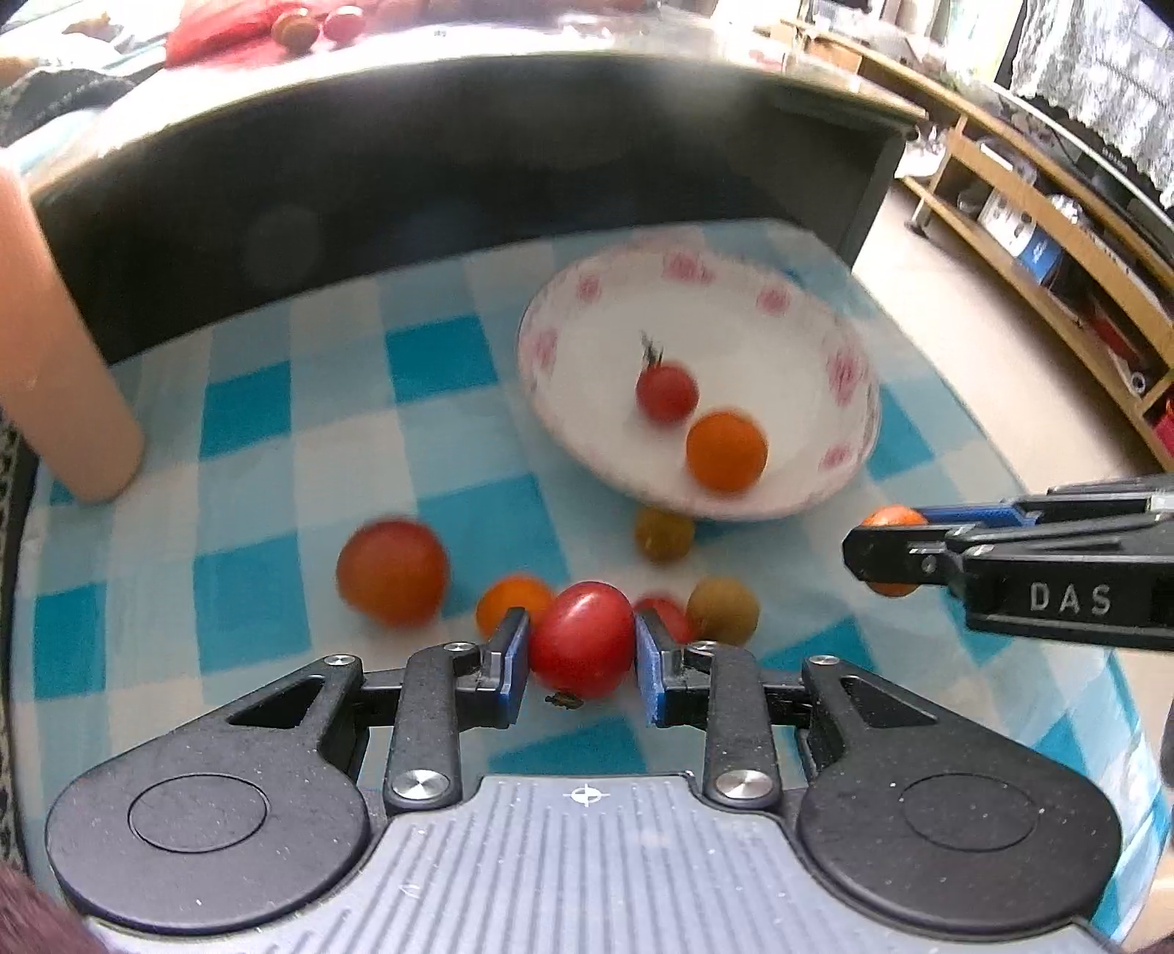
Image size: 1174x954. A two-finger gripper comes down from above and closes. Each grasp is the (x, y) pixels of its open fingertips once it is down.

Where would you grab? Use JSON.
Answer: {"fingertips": [[329, 625], [471, 553]]}

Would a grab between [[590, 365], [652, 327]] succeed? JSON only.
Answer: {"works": false, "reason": "misses"}

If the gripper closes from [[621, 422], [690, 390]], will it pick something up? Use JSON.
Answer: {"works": true}

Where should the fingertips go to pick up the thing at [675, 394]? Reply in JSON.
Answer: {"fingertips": [[616, 402], [703, 400]]}

